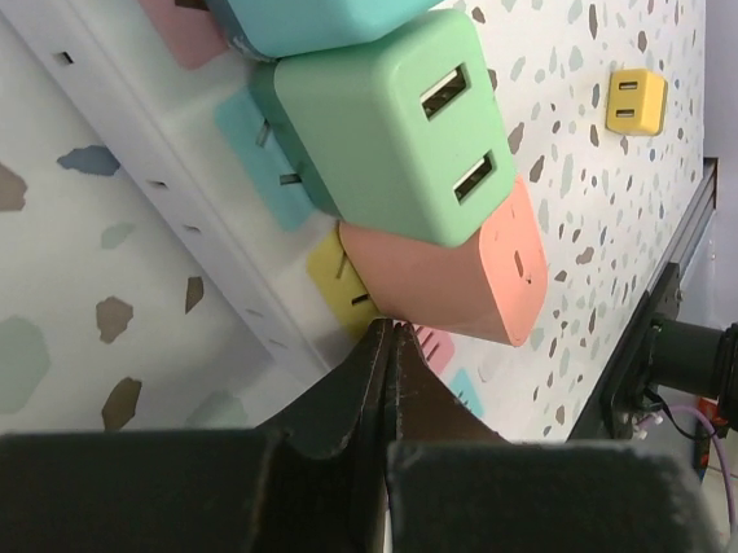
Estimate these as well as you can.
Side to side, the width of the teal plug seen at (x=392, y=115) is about 4.0 cm.
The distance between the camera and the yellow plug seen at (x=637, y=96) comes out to 33.0 cm.
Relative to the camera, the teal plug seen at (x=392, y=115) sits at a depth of 8.2 cm.
